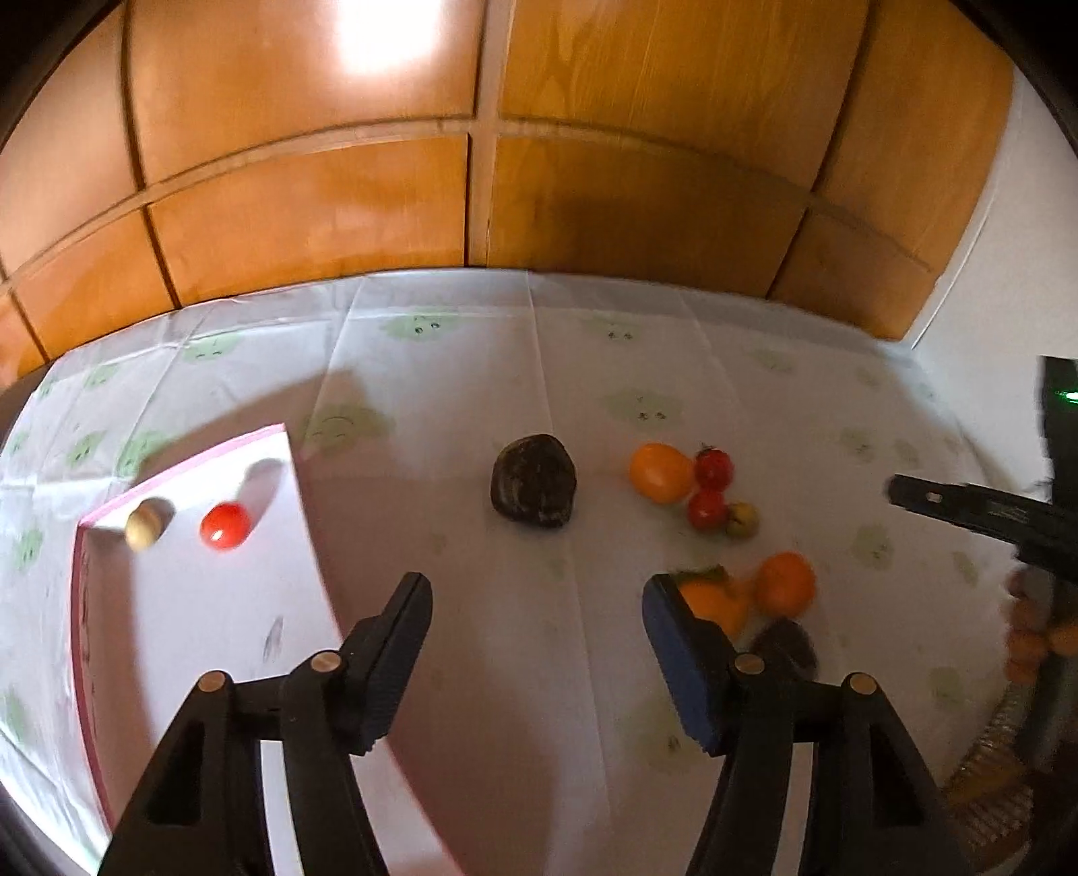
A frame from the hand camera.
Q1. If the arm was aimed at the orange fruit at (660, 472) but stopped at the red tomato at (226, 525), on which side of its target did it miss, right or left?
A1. left

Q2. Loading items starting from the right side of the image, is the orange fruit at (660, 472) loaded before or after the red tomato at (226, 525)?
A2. before

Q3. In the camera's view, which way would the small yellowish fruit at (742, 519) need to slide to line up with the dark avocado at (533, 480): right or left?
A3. left

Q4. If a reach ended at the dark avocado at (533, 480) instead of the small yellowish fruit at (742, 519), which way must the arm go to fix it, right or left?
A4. right

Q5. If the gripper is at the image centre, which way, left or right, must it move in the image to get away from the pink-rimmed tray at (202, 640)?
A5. right

